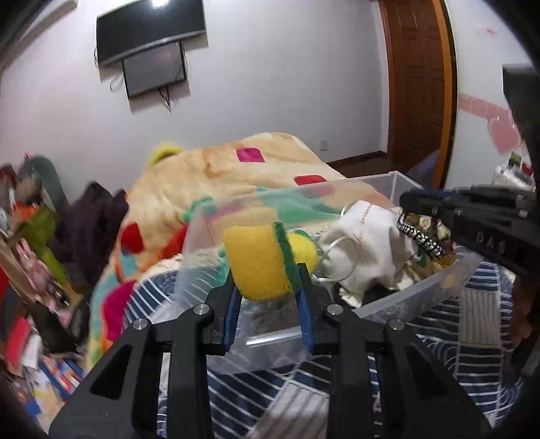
Prompt: Which is at less depth: the sponge or the white cloth bag? Reply in plain English.
Response: The sponge is closest.

Prompt: Compared to 1 centimetre, is the sponge wider? Return a boolean.
Response: true

